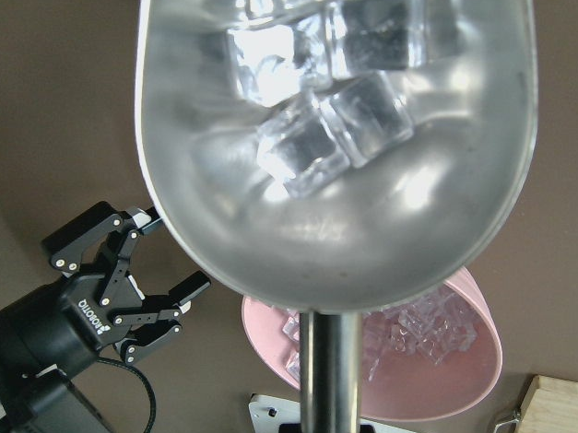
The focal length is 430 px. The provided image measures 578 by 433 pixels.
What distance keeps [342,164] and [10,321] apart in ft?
0.97

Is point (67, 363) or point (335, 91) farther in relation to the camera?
point (67, 363)

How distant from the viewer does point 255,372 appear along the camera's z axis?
57.9 cm

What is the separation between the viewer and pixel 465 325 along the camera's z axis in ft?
1.11

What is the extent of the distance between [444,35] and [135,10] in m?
0.27

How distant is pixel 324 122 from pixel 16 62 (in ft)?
1.25

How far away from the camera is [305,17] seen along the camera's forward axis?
13.8 cm

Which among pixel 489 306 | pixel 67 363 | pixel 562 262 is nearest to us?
pixel 67 363

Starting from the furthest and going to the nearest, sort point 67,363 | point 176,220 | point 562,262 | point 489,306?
point 489,306
point 562,262
point 67,363
point 176,220

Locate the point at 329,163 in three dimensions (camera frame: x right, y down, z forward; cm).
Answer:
(1.3, -1.7, 14.0)

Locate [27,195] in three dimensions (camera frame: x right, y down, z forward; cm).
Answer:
(-31.1, -2.5, 50.6)

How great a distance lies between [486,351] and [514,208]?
11.0 centimetres

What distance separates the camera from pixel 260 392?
606 mm

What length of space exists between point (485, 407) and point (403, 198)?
1.454 ft

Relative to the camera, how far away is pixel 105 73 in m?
0.37

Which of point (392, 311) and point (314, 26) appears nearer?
point (314, 26)

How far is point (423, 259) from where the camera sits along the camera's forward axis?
131mm

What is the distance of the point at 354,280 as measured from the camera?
0.417ft

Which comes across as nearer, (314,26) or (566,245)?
(314,26)

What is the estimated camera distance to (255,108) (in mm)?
140

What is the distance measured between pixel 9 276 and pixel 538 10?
0.72 m

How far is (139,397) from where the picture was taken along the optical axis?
0.74 meters

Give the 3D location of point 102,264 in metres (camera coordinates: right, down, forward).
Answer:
(-0.145, 0.038, 0.332)
